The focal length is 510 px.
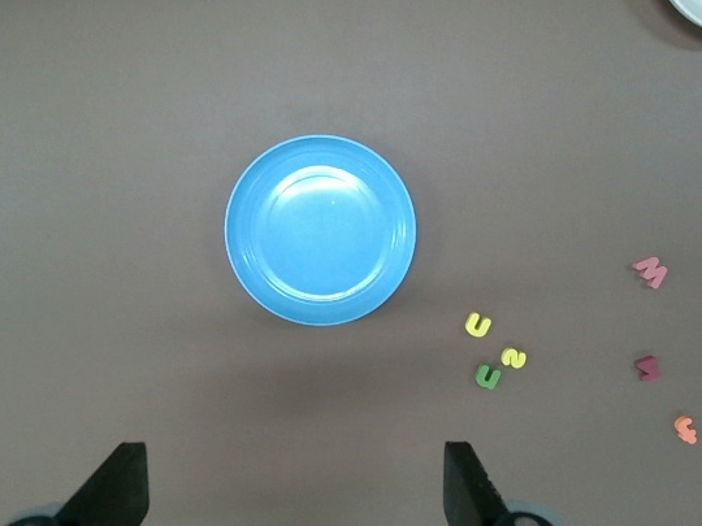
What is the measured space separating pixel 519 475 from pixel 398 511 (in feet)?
0.479

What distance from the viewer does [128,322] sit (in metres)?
0.550

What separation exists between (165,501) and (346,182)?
42.5 cm

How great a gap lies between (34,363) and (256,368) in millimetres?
253

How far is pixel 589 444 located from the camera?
0.587 m

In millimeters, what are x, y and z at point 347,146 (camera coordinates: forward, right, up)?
(514, -4, 119)

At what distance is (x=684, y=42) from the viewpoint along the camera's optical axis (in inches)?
21.02

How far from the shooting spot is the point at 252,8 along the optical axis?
51.4cm

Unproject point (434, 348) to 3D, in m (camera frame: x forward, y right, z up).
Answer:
(0.566, 0.093, -0.096)

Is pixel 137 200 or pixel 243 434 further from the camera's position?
pixel 243 434

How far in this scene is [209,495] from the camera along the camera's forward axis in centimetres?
57.9

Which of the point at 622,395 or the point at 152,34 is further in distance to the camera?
the point at 622,395

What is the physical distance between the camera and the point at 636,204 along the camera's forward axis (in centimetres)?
55.4

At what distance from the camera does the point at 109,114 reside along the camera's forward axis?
1.710 feet

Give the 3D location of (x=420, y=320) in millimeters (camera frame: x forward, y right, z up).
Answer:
(561, 76, -63)

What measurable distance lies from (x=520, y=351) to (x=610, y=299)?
0.113 meters

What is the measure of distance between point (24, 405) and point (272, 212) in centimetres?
36.4

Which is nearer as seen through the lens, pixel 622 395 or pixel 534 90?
pixel 534 90

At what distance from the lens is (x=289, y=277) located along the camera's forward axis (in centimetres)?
54.3

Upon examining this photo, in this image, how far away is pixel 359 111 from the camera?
530 mm

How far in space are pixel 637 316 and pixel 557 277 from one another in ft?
0.336
